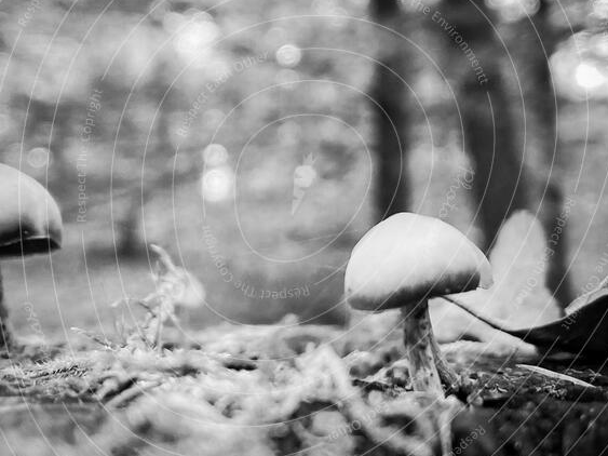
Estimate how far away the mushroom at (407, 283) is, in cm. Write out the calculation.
Edge pixels: (470, 240), (414, 390)
Actual size ≈ 2.9 cm
Size in the image = √((470 − 414)² + (390 − 240)²) = 160 px
Focal length ≈ 870 px
Distance = focal length × actual size ÷ size in the image = 870 × 2.9 ÷ 160 = 15.8 cm
